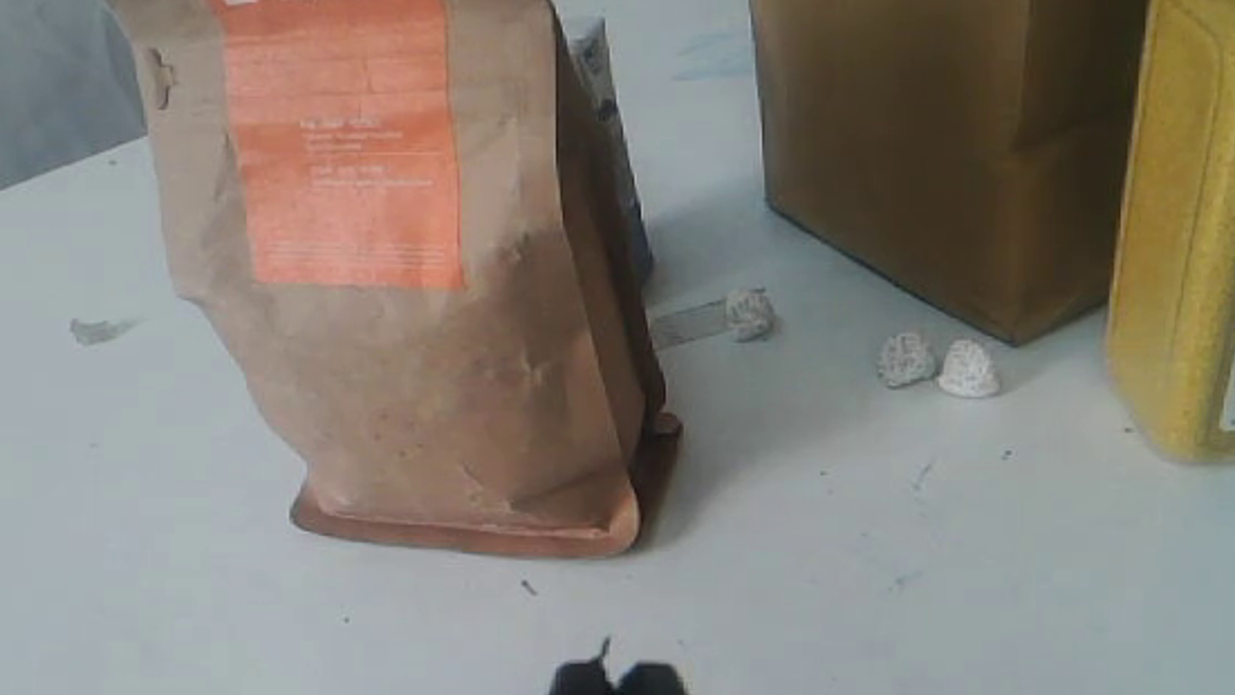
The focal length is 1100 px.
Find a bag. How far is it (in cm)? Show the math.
Location: (393, 223)
Opposite edges: (198, 303), (614, 194)
Size in the image = sqrt((614 - 198)^2 + (303 - 194)^2) = 430 px
Actual size ≈ 11.4 cm
Depth = focal length * actual size / size in the image = 1100 * 11.4 / 430 = 29.2 cm
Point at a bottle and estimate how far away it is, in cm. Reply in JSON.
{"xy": [1215, 328], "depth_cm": 27.7}
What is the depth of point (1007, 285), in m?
0.356
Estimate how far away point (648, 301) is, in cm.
43.1
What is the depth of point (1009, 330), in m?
0.362
